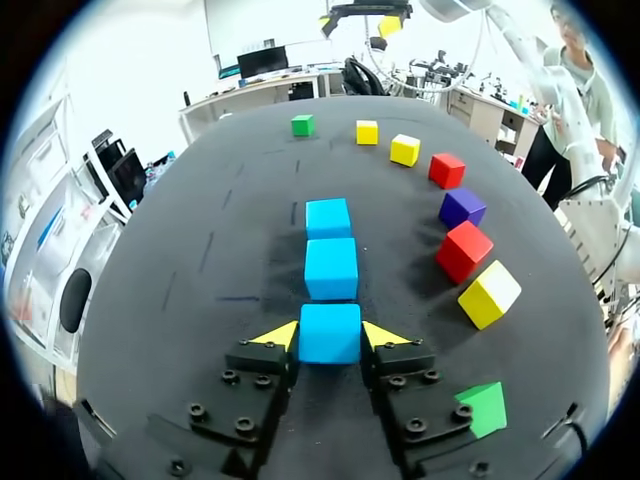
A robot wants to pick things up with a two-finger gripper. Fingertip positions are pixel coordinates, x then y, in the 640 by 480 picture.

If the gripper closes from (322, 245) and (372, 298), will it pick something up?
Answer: Yes

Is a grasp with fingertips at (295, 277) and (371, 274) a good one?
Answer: Yes

